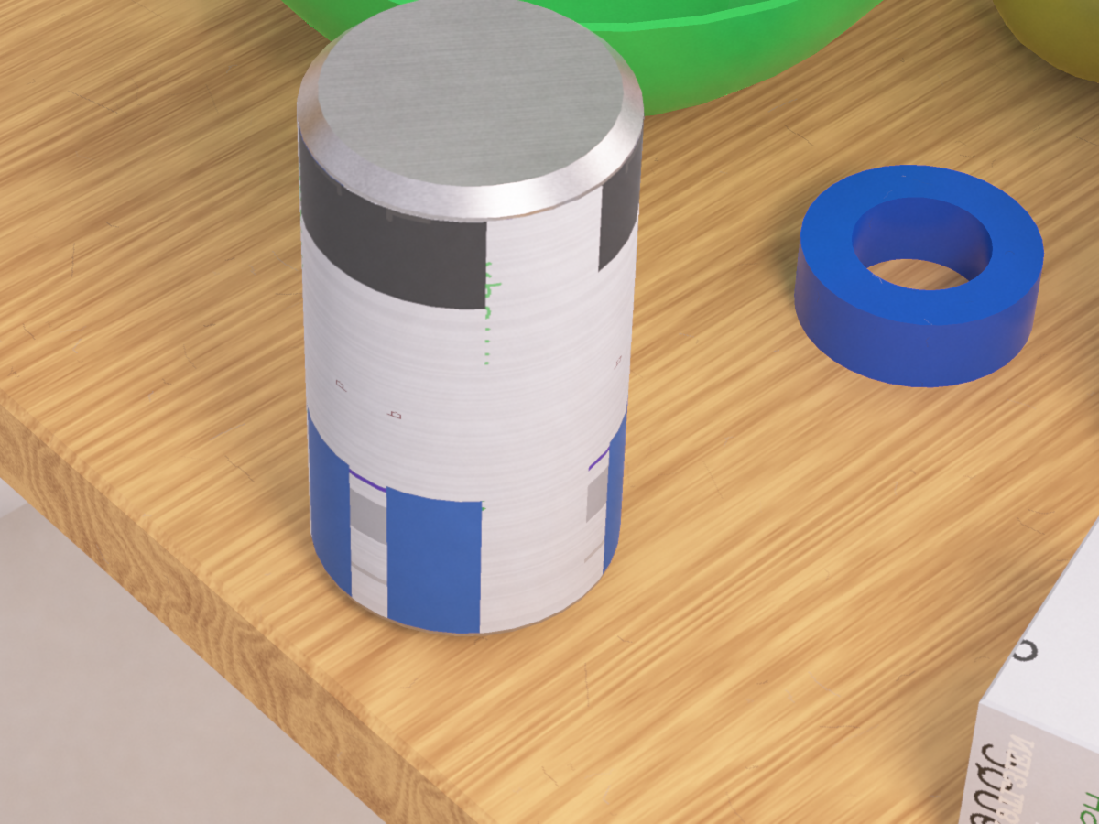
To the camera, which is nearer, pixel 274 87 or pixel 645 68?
pixel 645 68

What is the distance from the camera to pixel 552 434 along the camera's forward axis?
2.220 ft

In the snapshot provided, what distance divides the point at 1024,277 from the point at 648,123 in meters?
0.113

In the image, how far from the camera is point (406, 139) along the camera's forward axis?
0.641 m

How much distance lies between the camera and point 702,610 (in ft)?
2.372

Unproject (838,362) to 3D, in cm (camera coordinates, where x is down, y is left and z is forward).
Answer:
(-1.1, -6.5, 77.8)

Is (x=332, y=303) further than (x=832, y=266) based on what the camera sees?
No

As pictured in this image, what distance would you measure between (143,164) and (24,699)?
3.481 ft

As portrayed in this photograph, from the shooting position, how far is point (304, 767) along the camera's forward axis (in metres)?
1.816

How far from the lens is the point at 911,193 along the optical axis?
2.601 ft

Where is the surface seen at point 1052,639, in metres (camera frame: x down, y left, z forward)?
(0.043, -0.096, 0.656)

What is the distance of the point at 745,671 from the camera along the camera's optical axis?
0.711m

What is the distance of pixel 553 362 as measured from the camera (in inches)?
26.09

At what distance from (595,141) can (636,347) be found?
14.4 centimetres

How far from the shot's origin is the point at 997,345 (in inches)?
30.40

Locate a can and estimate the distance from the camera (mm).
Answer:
[468,309], 647 mm

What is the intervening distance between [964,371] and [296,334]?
0.151 m

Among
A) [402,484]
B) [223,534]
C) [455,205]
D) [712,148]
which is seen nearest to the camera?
[455,205]
